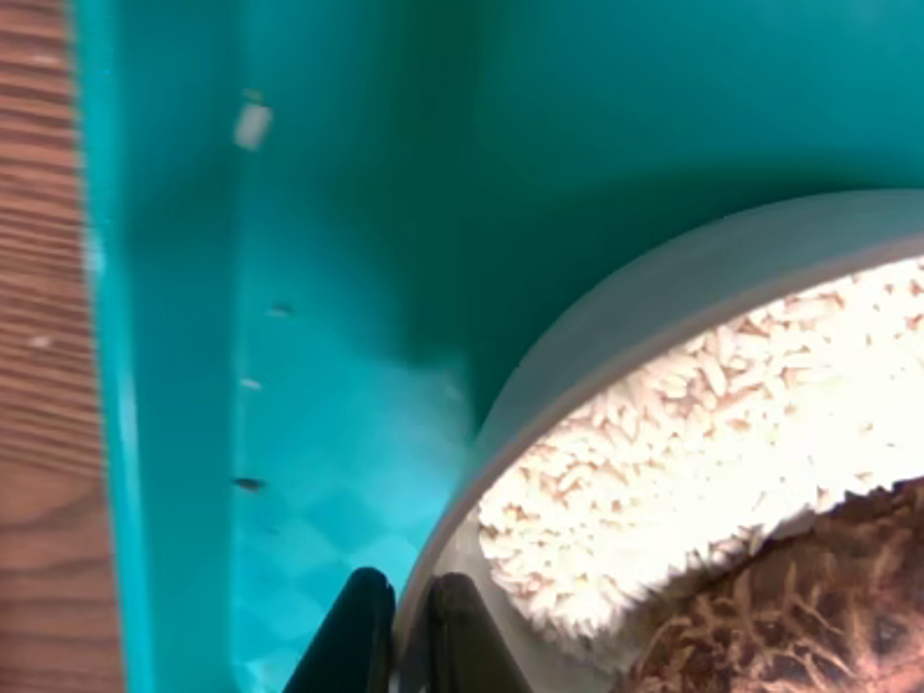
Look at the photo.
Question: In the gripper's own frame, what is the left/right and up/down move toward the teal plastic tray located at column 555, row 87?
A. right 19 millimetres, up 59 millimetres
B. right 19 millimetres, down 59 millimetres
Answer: A. right 19 millimetres, up 59 millimetres

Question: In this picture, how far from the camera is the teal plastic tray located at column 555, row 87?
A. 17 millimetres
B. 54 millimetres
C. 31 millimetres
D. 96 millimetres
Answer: D. 96 millimetres

